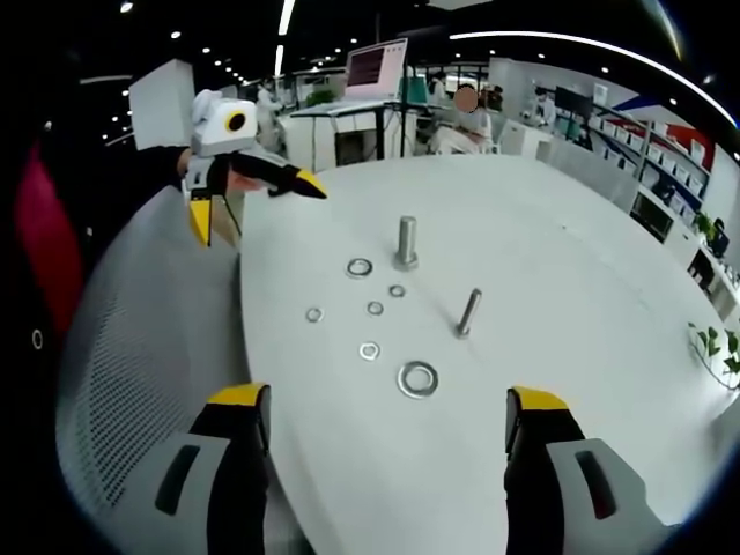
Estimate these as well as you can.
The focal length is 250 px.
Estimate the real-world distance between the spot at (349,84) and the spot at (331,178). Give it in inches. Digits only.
23.0
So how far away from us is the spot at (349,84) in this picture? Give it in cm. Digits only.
75.7
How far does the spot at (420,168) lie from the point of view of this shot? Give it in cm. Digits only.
60.8
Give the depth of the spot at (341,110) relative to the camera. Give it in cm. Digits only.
58.5
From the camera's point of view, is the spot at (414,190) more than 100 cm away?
No
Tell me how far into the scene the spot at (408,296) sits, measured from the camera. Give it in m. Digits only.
0.276
